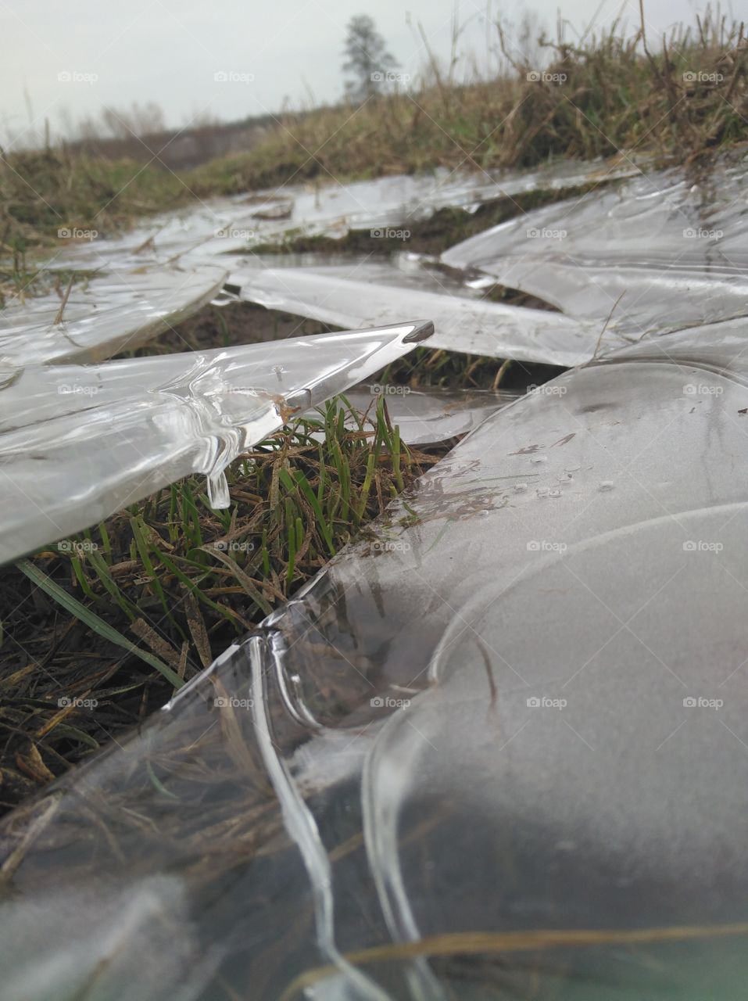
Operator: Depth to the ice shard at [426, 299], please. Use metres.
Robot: 0.806 m
